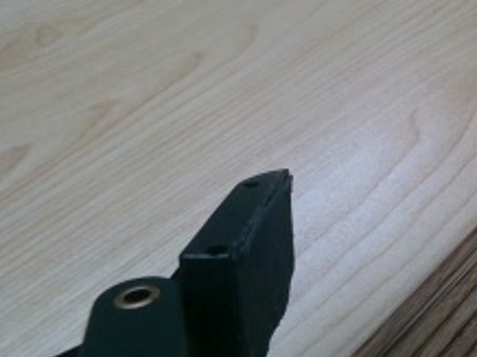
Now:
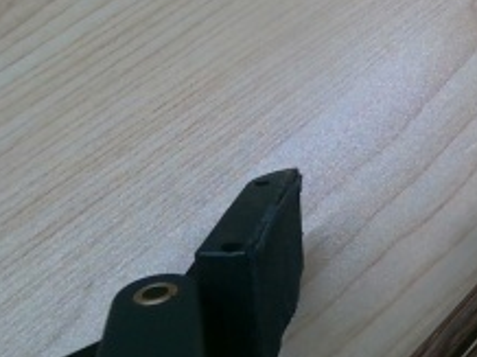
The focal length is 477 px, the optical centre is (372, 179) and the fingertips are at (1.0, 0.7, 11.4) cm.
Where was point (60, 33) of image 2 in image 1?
[136, 135]
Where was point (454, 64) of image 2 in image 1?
[399, 156]
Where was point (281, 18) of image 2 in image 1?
[284, 126]
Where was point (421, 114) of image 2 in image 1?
[377, 188]
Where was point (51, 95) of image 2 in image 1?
[131, 175]
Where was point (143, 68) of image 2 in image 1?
[192, 158]
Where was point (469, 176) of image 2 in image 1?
[408, 228]
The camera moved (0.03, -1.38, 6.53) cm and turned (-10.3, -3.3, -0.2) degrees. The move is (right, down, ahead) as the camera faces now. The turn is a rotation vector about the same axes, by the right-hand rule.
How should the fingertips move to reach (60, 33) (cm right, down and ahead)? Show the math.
Same point in image 1: (136, 135)
Lens distortion: small
With the camera's turn undone = (136, 135) rotated by (10.3, 3.3, 0.2) degrees = (163, 48)
Disparity in x = 163 − 60 = 103 px
Pixels from centre = 163 − 372 = -209 px
Depth = (focal length × move right − pixels from centre × move ahead) / disparity = (477 × 0.03 − (-209) × 6.53) / 103 = (14.31 − (-1364.77)) / 103 = 1379.08 / 103 = 13.4 cm
Right of the camera = (x − centre x) × depth / focal length = (60 − 372) × 13.4 / 477 = -8.8 cm
Down from the camera = (y − centre y) × depth / focal length = (33 − 179) × 13.4 / 477 = -4.1 cm
From the fingertips = (right, down, depth) − fingertips = (-8.8, -4.1, 13.4) − (1.0, 0.7, 11.4) = (-9.8, -4.8, 2.0) cm
Between the fingers? no
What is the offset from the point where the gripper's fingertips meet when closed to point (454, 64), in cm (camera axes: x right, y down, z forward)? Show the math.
Same point in image 1: (399, 156)
Lens distortion: small
With the camera's turn undone = (399, 156) rotated by (10.3, 3.3, 0.2) degrees = (428, 68)
Disparity in x = 428 − 454 = -26 px
Pixels from centre = 428 − 372 = 56 px
Depth = (focal length × move right − pixels from centre × move ahead) / disparity = (477 × 0.03 − 56 × 6.53) / (-26) = (14.31 − 365.68) / (-26) = -351.37 / (-26) = 13.5 cm
Right of the camera = (x − centre x) × depth / focal length = (454 − 372) × 13.5 / 477 = 2.3 cm
Down from the camera = (y − centre y) × depth / focal length = (64 − 179) × 13.5 / 477 = -3.3 cm
From the fingertips = (right, down, depth) − fingertips = (2.3, -3.3, 13.5) − (1.0, 0.7, 11.4) = (1.3, -4.0, 2.1) cm
Between the fingers? no
